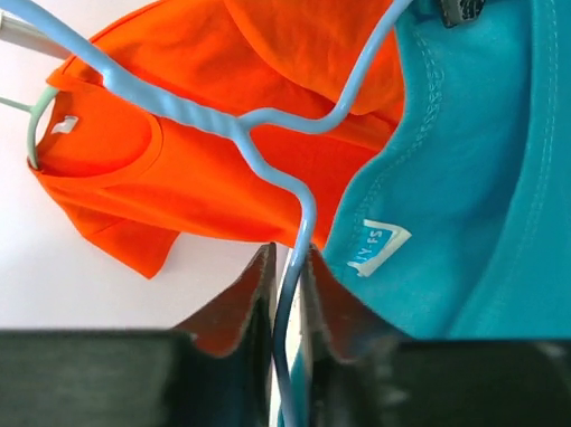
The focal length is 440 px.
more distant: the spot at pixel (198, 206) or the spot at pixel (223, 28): the spot at pixel (198, 206)
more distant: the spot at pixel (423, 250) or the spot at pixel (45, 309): the spot at pixel (45, 309)
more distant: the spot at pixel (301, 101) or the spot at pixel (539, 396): the spot at pixel (301, 101)
